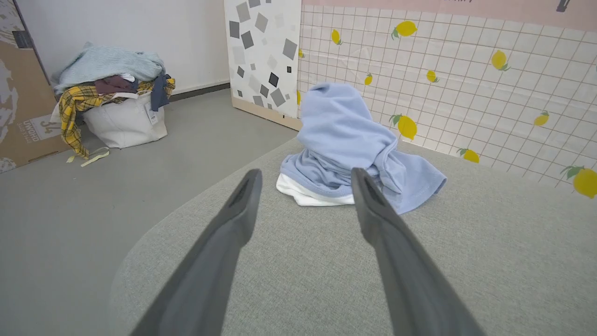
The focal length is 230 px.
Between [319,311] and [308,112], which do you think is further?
[308,112]

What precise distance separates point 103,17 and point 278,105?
1.065m

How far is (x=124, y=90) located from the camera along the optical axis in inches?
37.99

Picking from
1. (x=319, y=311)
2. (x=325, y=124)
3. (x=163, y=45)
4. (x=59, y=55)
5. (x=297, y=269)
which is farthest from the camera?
(x=163, y=45)

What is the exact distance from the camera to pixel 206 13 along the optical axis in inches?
63.56

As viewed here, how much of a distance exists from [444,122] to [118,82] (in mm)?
1350

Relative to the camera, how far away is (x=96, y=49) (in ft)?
3.151

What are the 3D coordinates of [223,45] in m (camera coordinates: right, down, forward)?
(-0.595, -0.918, 1.806)

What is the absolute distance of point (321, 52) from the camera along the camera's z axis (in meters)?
1.044

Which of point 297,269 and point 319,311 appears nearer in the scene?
point 319,311

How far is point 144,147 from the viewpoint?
1.177 metres

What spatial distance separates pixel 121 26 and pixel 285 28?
98.0cm

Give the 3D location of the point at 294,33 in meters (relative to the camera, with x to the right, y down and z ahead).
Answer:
(-0.016, -0.605, 1.079)

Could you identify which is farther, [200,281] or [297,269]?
[297,269]

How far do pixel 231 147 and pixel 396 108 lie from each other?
32.08 inches

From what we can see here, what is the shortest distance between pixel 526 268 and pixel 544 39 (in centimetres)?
77.7

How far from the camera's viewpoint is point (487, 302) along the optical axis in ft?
0.662

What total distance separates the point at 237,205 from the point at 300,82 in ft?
3.853

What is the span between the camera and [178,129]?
1363 millimetres

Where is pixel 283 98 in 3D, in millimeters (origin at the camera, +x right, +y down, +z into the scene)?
(-80, -349, 1293)

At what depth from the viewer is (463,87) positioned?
2.589 feet

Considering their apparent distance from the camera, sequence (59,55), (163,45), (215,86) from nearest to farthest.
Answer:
1. (59,55)
2. (163,45)
3. (215,86)

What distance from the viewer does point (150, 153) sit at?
1.124m
